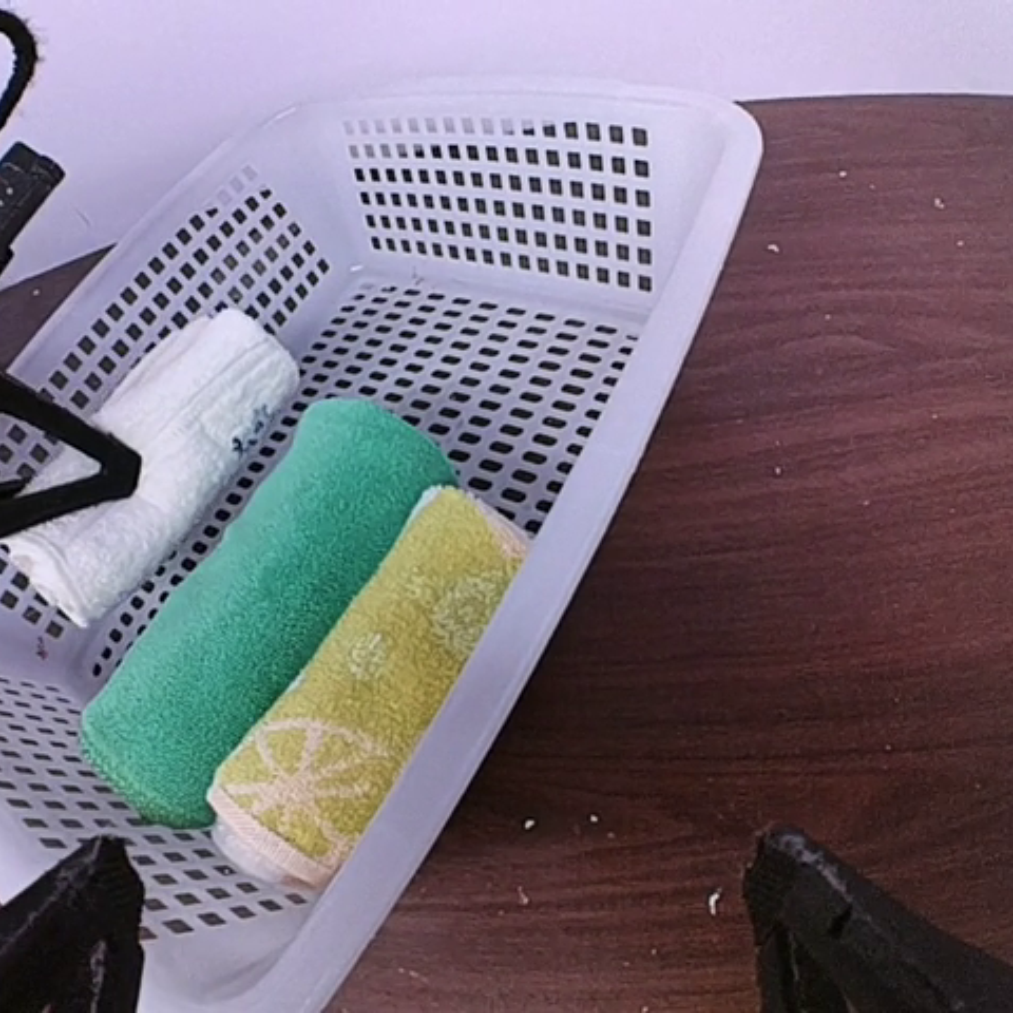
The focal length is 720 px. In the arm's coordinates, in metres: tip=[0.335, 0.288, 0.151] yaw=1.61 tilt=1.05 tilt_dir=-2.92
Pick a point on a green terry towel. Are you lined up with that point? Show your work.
Green terry towel: pixel (235, 634)
Spot straight below the gripper: (584, 908)
Gap right in the picture ≈ -0.086 m
Gap up in the picture ≈ 0.079 m
Picture right, in the arm's axes = (cos(yaw), sin(yaw)) = (cos(1.61), sin(1.61)) = (-0.039, 0.999)
Picture up, in the arm's axes = (-sin(yaw), cos(yaw)) = (-0.999, -0.039)
Move = gap right × picture right + gap up × picture up = -0.086 × (-0.039, 0.999) + 0.079 × (-0.999, -0.039) = (-0.076, -0.089) m
Goal = tip + move = (0.335, 0.288) + (-0.076, -0.089) = (0.259, 0.199) m
Distance to move = √((-0.076)² + (-0.089)²) = 0.117 m
Lined up (within 0.02 m)? 0.117 ≥ 0.02, so no
